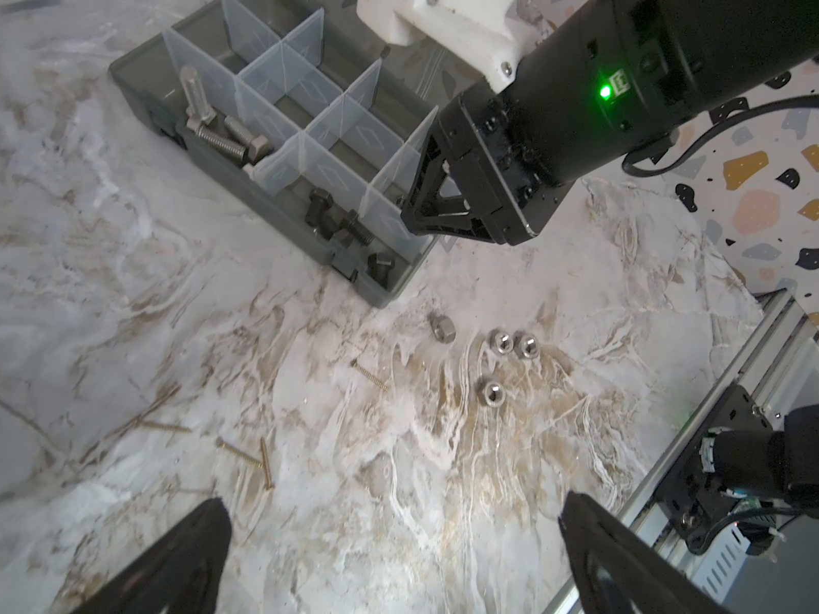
1. Which horizontal side of the robot's hand does the thin brass screw located at (354, 363) occupy in the photo?
[A] left [B] right
[A] left
2. When the silver nut located at (443, 329) is moved to the smoky-grey organiser box located at (286, 75), does it go right or left in the photo?
[A] right [B] left
[B] left
3. Advancing 60 cm: do the gripper fingertips stop short of the smoky-grey organiser box located at (286, 75)?
[A] Yes [B] No
[B] No
4. Which direction on screen, down or up, brings the smoky-grey organiser box located at (286, 75) to the silver nut located at (443, 329)?
[A] down [B] up
[A] down
5. Picture-wise, does getting the smoky-grey organiser box located at (286, 75) to the thin brass screw located at (354, 363) require moving it down or up?
[A] down [B] up
[A] down
6. Would advancing the gripper 30 cm along its pointing direction leave the fingertips short of the point level with the silver nut located at (443, 329)?
[A] No [B] Yes
[A] No
